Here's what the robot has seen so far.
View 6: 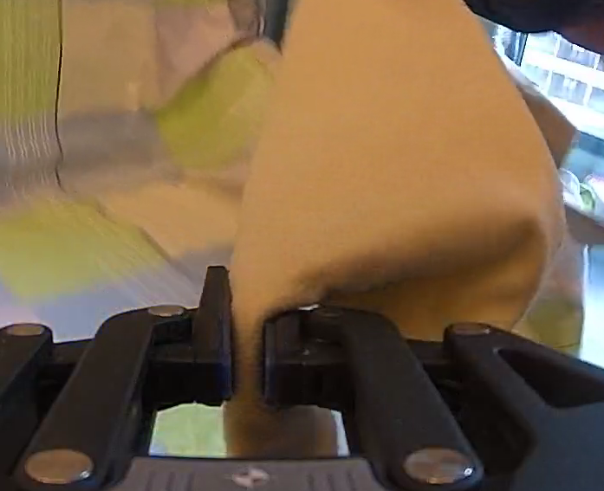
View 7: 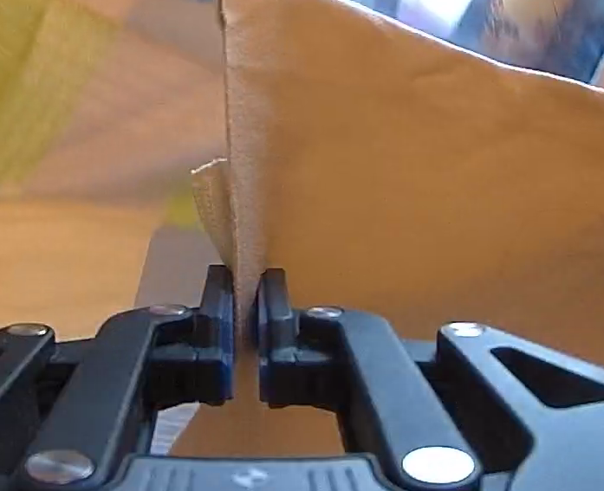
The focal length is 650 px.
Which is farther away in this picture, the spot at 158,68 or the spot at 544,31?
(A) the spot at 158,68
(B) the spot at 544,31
B

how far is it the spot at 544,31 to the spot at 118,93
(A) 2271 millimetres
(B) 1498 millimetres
A

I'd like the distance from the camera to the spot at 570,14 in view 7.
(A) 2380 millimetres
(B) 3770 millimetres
A

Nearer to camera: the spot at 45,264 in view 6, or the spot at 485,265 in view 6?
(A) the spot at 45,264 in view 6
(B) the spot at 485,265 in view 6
B

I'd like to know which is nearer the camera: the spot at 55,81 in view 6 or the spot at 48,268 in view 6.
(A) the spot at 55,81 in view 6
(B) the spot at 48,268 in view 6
B

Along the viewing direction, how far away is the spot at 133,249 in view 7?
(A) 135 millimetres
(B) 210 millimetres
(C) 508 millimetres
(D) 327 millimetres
C

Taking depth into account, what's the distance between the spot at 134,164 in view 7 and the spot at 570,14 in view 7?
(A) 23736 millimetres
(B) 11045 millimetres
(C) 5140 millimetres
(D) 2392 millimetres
D

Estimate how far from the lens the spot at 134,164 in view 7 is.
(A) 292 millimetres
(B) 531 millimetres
B

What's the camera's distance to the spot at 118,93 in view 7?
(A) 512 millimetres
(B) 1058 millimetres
A

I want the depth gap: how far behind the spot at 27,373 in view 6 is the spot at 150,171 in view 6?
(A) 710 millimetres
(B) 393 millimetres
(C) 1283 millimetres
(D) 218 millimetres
A

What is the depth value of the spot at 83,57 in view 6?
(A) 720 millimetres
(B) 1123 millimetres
A

